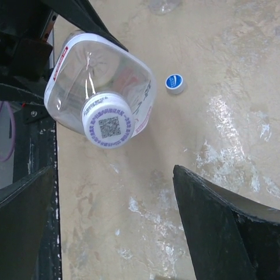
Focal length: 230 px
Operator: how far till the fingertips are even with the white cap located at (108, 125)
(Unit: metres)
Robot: About 0.006 m.
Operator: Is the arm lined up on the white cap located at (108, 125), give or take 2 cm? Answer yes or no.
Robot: No.
